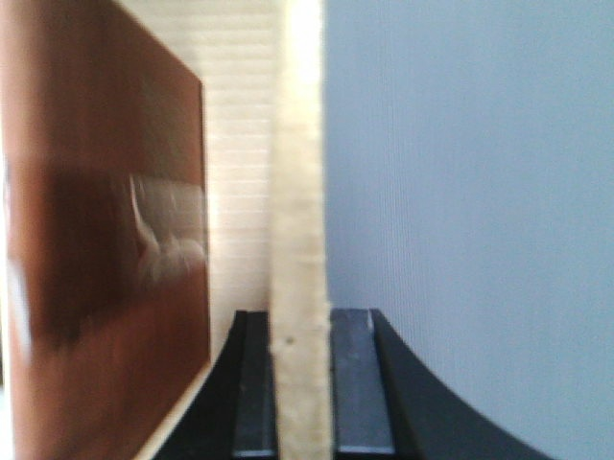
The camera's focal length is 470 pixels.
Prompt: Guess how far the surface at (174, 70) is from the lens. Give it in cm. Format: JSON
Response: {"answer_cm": 20.7}

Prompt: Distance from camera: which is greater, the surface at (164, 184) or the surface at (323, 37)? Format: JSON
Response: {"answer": "surface at (323, 37)"}

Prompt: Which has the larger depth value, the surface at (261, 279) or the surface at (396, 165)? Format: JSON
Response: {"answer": "surface at (396, 165)"}

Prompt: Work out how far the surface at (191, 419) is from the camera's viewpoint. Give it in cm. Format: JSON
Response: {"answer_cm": 7.6}

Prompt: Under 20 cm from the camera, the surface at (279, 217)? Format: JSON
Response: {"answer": true}

